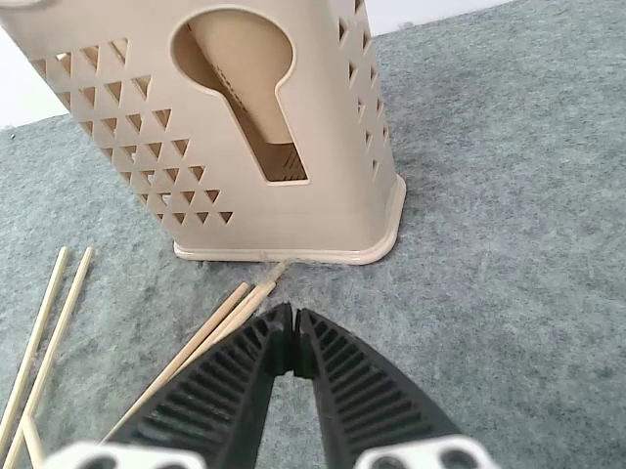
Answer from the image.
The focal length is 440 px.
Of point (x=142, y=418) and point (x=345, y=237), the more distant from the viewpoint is point (x=345, y=237).
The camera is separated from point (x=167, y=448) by 3 inches.
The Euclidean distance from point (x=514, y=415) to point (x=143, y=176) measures 8 inches.
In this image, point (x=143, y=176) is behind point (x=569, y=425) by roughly 3 inches.
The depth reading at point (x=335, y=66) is 6 inches.
